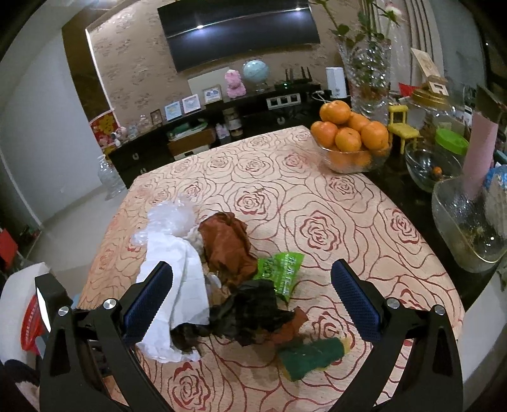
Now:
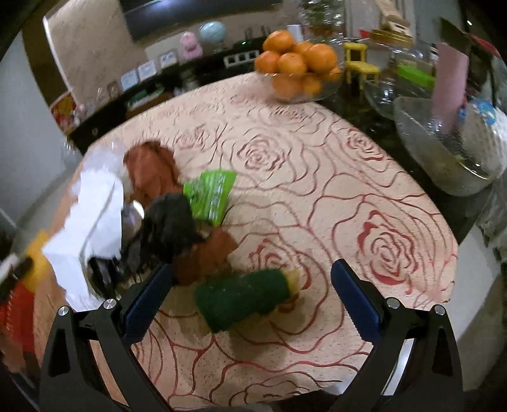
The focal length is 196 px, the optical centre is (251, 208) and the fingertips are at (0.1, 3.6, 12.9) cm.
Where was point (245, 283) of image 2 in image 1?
[315, 348]
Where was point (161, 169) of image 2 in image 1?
[238, 244]
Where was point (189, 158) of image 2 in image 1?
[254, 226]
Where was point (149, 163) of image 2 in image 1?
[229, 239]
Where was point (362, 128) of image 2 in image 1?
[402, 204]
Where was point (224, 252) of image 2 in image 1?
[299, 325]
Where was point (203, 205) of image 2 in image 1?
[278, 282]
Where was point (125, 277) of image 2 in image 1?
[202, 334]
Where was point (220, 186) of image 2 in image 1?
[292, 268]
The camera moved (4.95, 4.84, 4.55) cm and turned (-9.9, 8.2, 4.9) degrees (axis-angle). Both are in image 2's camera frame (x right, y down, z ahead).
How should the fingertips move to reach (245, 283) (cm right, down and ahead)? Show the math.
Match in image 1: (315, 348)
Lens distortion: too large to triangulate
Depth by eye ≈ 11.3 cm
Right of the camera ≈ -0.4 cm
Down from the camera ≈ 4.5 cm
Offset = (right, down, depth) - fingertips = (-0.4, 4.5, 11.3) - (0.1, 3.6, 12.9) = (-0.5, 0.9, -1.6) cm
Between the fingers? yes
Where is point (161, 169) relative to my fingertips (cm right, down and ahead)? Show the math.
Match in image 1: (238, 244)
Lens distortion: too large to triangulate
Depth by eye ≈ 19.2 cm
Right of the camera ≈ -9.7 cm
Down from the camera ≈ -4.3 cm
Offset = (right, down, depth) - fingertips = (-9.7, -4.3, 19.2) - (0.1, 3.6, 12.9) = (-9.8, -7.9, 6.3) cm
Between the fingers? no
